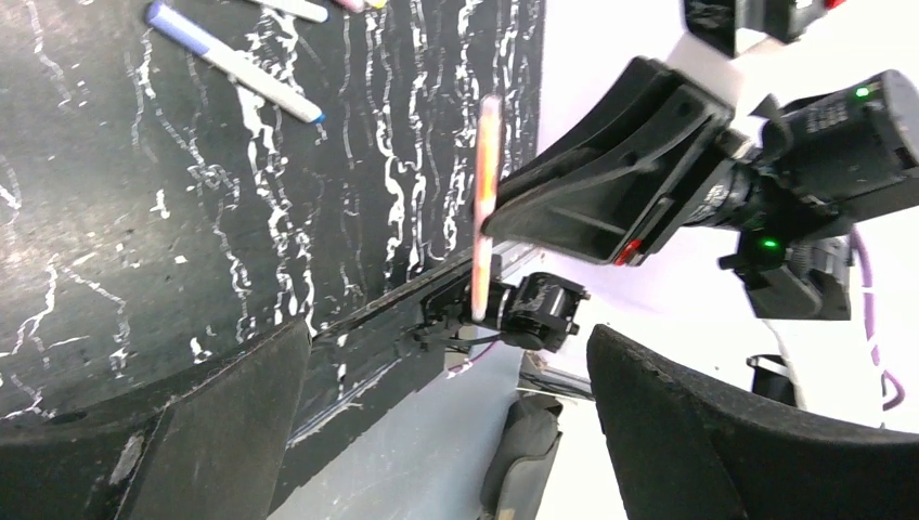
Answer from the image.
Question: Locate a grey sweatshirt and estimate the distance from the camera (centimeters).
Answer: No grey sweatshirt in view, so I can't say.

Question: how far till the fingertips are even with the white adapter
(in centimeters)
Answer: I'd need a view that shows the white adapter, and this one doesn't.

